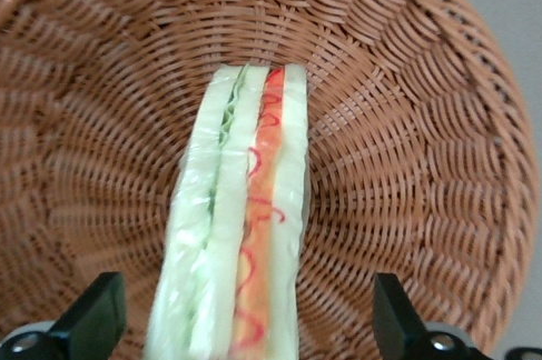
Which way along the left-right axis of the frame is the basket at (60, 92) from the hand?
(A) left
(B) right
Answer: A
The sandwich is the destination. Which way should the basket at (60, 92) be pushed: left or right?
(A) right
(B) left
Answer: A
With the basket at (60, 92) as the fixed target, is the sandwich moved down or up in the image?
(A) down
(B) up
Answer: B
